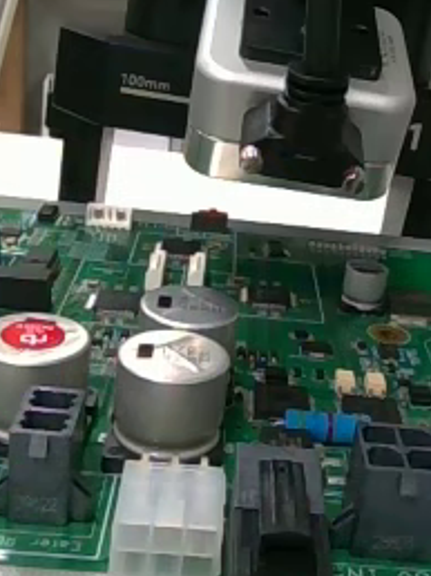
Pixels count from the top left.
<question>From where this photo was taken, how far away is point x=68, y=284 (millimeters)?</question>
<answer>about 209 millimeters</answer>
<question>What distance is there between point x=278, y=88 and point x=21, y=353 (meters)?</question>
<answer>about 0.065 meters</answer>
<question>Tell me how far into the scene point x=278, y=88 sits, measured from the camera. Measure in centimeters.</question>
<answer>about 15.8 centimeters</answer>
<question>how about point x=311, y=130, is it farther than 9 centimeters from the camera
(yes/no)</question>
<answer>yes</answer>
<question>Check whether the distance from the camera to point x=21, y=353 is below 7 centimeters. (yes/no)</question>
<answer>no</answer>
